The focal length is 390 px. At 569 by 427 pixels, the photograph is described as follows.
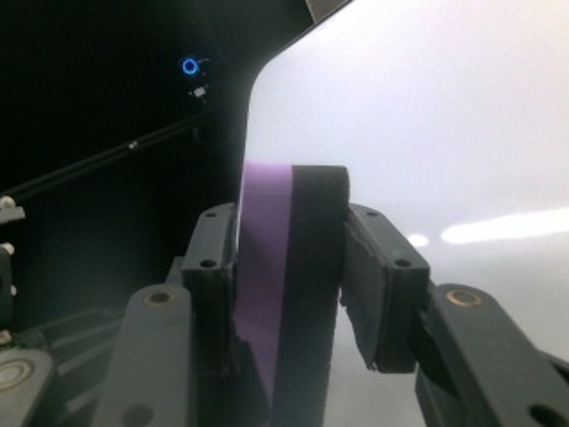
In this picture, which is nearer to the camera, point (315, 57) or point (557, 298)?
point (557, 298)

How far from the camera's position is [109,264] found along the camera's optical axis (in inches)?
47.95

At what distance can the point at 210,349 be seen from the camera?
2.99 inches

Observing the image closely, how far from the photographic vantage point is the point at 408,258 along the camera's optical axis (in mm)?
78

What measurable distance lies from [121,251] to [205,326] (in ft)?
4.243

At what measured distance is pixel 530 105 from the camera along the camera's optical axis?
17.6cm

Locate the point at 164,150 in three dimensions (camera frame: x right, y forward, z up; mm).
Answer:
(-438, 1377, 230)

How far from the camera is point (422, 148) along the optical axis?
21.3 centimetres

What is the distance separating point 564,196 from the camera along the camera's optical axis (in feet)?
0.539

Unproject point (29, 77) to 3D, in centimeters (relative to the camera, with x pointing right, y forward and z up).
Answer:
(-75.7, 108.1, 40.4)

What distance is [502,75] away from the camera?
188 millimetres

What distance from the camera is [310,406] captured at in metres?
0.097

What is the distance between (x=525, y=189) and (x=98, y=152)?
1.233 m

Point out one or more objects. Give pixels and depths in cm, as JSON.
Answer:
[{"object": "felt", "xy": [290, 258], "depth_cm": 9.5}]

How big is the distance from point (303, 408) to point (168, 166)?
54.65 inches

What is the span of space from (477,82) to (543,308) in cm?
10.8

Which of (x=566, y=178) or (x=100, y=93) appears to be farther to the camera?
(x=100, y=93)

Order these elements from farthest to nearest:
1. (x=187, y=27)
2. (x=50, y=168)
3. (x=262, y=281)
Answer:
(x=187, y=27)
(x=50, y=168)
(x=262, y=281)
